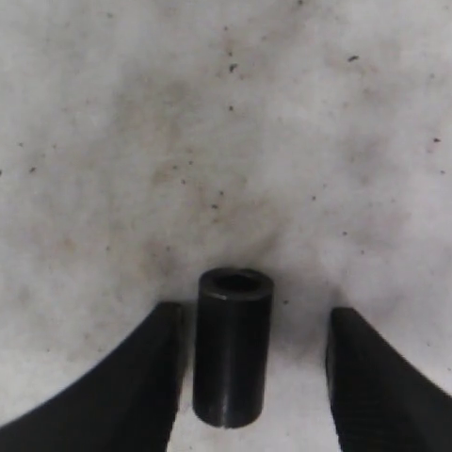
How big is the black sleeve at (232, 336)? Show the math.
Physical size ≈ 3.5 cm
Edges: (226, 428), (237, 268)
Apparent size = √((237 − 226)² + (428 − 268)²) = 160 px
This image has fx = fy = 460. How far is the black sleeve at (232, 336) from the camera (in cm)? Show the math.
Depth = focal length × physical size ÷ apparent size = 460 × 3.5 ÷ 160 = 10.1 cm
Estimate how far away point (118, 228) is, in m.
0.110
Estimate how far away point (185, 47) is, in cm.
10.1
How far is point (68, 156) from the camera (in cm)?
10.5
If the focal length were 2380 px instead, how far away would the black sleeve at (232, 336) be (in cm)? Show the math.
Depth = focal length × physical size ÷ apparent size = 2380 × 3.5 ÷ 160 = 52.1 cm
